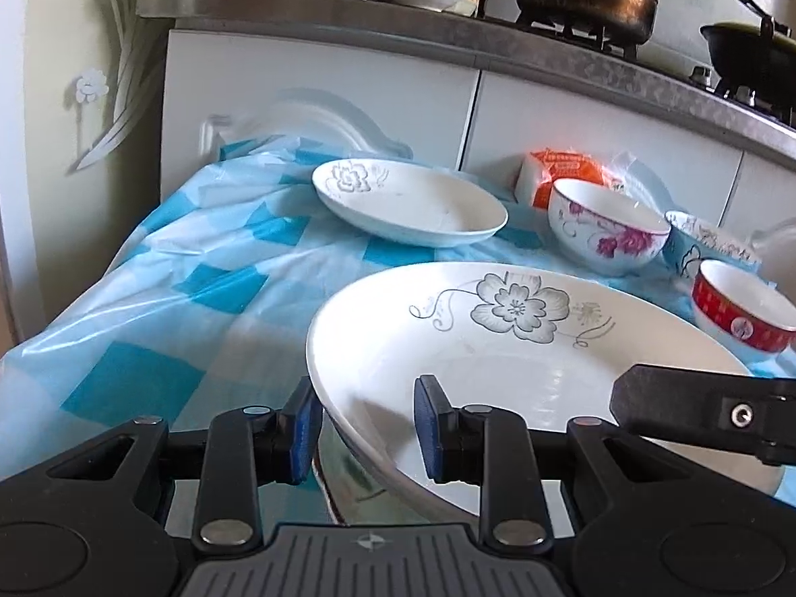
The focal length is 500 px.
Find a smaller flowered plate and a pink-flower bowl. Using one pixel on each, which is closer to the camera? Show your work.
Smaller flowered plate: pixel (412, 203), depth: about 45.5 cm
Pink-flower bowl: pixel (607, 230), depth: about 37.1 cm
Depths: 37.1 < 45.5
Answer: pink-flower bowl
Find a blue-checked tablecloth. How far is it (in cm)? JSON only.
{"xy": [169, 311], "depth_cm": 24.0}
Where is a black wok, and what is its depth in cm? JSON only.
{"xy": [769, 62], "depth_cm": 57.1}
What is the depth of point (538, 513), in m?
0.062
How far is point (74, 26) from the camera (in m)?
0.418
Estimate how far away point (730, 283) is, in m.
0.351
